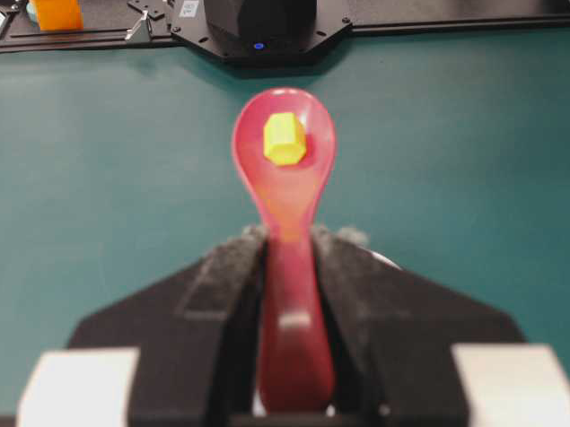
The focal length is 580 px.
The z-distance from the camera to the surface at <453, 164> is 20.3 inches.
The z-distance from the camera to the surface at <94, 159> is 20.6 inches.
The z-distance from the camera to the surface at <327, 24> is 24.6 inches.
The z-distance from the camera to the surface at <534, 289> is 16.7 inches.
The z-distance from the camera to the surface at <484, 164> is 20.3 inches.
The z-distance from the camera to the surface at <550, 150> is 20.8 inches.
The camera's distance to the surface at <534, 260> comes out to 17.4 inches.
